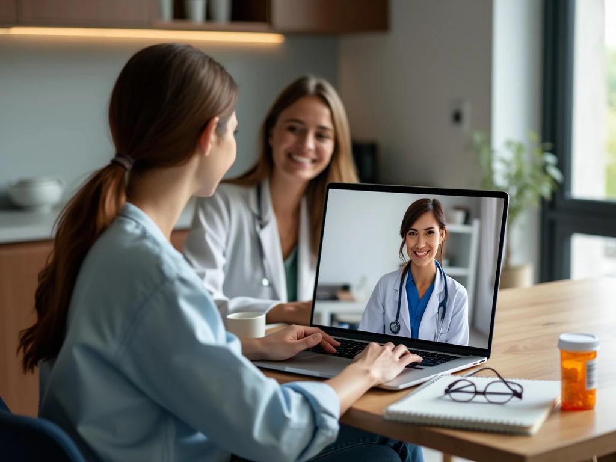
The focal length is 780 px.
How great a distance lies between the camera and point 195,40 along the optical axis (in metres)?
3.54

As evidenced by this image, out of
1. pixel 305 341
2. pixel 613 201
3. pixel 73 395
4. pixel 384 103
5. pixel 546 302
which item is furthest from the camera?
pixel 384 103

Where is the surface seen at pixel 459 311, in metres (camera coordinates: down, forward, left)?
(0.14, 1.33, -0.26)

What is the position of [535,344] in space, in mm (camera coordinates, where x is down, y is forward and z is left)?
(217, 1489, -436)

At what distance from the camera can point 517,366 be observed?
1.34 metres

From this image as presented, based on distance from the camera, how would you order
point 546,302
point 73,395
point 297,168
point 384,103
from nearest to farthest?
point 73,395 < point 546,302 < point 297,168 < point 384,103

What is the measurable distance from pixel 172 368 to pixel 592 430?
1.85 ft

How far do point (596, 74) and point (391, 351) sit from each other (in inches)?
90.4

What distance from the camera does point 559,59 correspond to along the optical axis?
327 centimetres

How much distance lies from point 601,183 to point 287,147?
1.58 m

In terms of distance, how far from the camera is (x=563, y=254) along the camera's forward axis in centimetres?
331

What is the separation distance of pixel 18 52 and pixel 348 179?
1.64 m

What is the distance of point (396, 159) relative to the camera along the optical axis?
374 cm

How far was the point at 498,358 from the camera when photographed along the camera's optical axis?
54.7 inches

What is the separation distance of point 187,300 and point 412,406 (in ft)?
1.15

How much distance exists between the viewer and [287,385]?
3.70ft

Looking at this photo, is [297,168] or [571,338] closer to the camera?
[571,338]

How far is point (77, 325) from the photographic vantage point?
1071 mm

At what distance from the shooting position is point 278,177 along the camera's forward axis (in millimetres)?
2248

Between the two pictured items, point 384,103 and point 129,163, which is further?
point 384,103

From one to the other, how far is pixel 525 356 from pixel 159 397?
0.69 metres

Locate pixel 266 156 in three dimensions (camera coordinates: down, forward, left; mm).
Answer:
(-217, 2271, 122)

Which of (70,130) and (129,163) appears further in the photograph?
(70,130)
